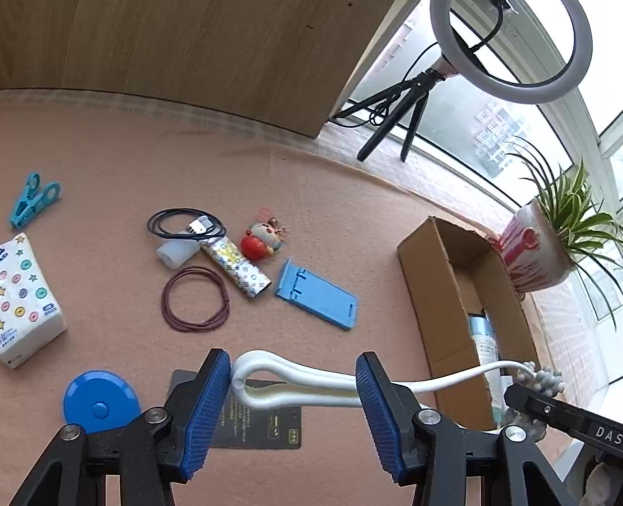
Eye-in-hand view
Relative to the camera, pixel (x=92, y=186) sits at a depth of 9 in.
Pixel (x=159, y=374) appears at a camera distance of 7 in.
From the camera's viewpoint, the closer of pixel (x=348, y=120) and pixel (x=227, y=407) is pixel (x=227, y=407).
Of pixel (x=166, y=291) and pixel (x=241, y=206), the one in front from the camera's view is pixel (x=166, y=291).
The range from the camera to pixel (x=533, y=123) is 25 in.
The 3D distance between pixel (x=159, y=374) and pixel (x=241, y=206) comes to 7 in.
